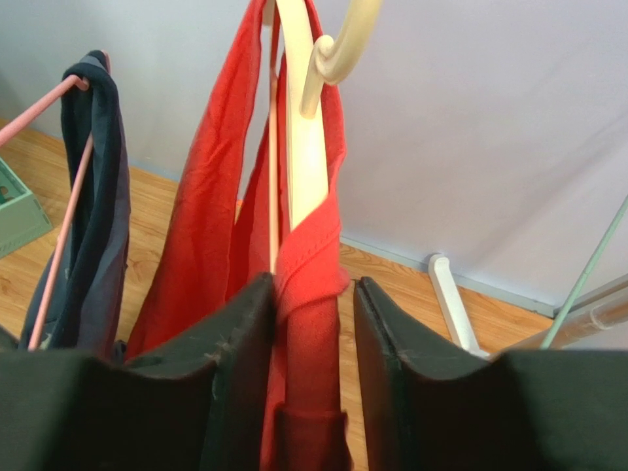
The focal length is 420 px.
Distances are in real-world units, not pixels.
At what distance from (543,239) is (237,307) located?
609mm

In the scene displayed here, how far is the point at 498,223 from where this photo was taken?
23.57 inches

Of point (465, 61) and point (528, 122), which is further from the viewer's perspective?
point (528, 122)

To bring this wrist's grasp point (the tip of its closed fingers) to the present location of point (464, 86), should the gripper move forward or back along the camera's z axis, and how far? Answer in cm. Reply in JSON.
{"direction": "forward", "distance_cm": 29.2}

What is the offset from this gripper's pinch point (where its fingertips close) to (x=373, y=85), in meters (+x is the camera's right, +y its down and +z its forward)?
(0.066, -0.183, 0.317)

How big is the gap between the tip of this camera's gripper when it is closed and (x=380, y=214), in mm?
504

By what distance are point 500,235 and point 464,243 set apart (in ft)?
0.179

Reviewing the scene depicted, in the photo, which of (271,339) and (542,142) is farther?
(542,142)

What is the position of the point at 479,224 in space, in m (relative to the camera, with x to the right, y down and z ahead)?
(0.241, -0.016, 0.610)

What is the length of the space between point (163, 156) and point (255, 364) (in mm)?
605

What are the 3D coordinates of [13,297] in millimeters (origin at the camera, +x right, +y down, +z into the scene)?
(-385, 79, 537)

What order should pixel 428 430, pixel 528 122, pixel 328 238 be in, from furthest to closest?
pixel 528 122
pixel 328 238
pixel 428 430

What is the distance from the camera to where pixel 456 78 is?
43.6 centimetres

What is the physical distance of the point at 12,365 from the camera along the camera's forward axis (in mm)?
34

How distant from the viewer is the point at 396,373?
74 millimetres

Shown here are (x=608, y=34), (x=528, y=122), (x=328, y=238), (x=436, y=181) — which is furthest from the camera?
(x=436, y=181)

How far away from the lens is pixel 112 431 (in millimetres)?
44

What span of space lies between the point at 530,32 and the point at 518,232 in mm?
303

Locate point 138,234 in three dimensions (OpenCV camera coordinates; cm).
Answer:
(-25.7, -0.2, 61.7)

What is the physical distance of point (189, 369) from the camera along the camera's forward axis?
65 millimetres

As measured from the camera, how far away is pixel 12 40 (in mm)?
524

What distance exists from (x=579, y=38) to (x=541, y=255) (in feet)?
1.140

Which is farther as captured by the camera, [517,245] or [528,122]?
[517,245]

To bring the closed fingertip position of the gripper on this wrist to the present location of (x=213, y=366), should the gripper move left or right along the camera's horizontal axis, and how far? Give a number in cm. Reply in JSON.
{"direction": "left", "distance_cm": 1.7}

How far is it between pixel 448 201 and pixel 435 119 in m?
0.143

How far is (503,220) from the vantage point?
0.594 m

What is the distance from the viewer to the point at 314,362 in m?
0.112
